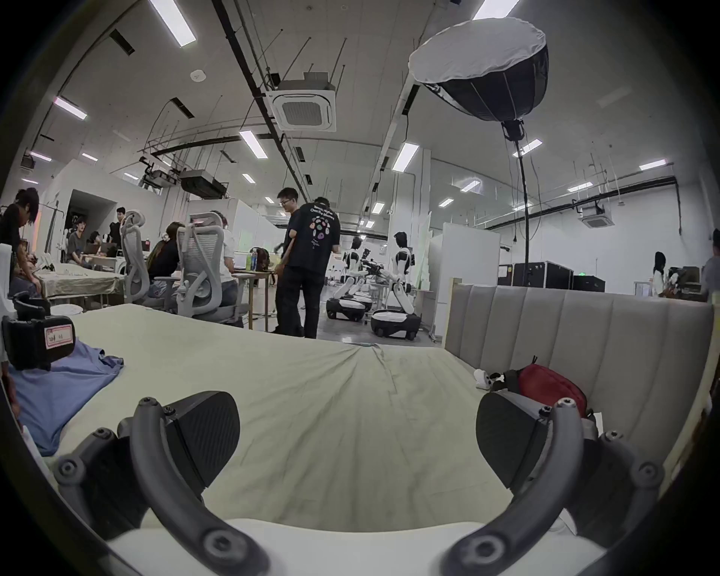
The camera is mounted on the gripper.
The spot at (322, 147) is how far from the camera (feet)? Around 18.6 feet.
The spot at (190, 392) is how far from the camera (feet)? Around 1.2 feet.
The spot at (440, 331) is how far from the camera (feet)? Around 9.9 feet.
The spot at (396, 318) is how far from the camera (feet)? Around 9.5 feet.
